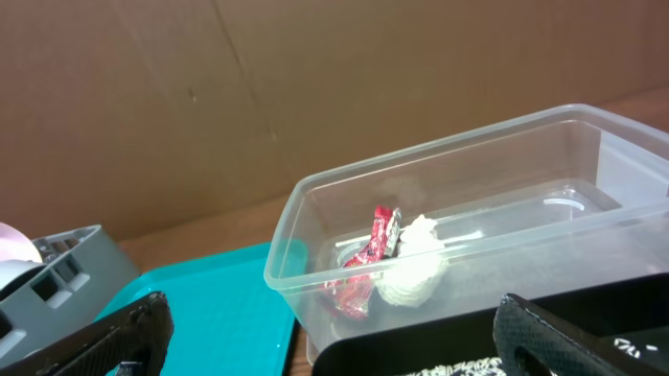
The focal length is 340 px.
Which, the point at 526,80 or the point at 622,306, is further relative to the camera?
the point at 526,80

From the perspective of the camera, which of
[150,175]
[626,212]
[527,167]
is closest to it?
[626,212]

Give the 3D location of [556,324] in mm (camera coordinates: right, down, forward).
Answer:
(49, 30, 73)

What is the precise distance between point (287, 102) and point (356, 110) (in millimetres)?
118

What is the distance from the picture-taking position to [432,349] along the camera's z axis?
9.90 inches

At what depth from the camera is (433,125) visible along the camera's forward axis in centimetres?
58.5

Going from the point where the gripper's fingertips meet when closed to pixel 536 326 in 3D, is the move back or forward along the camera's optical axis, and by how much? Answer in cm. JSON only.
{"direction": "back", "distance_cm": 1.9}

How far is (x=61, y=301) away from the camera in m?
0.44

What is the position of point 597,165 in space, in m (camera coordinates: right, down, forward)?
(0.260, -0.021, 0.328)

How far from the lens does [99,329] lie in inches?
2.75

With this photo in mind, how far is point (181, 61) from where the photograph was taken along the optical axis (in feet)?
1.81

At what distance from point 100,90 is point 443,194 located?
1.935 feet

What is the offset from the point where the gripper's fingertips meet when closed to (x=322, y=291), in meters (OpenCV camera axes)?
(-0.006, 0.042, 0.153)

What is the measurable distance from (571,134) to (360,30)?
326 mm

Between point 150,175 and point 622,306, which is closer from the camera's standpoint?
point 622,306

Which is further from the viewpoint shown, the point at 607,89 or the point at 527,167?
the point at 607,89

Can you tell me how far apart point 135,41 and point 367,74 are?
1.242 ft

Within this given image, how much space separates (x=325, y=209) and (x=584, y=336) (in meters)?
0.35

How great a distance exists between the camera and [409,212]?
422mm

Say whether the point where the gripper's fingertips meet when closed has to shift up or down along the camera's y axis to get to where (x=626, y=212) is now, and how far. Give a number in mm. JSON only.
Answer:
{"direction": "up", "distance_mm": 20}

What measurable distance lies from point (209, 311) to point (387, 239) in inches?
9.40

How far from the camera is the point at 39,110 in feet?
1.99

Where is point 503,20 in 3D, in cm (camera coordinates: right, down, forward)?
(25.8, -25.0, 50.6)

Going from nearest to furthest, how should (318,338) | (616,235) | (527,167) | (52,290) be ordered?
(616,235) < (318,338) < (527,167) < (52,290)

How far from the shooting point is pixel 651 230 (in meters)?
0.21

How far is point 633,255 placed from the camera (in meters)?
0.23

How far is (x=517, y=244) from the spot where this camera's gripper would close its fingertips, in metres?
0.16
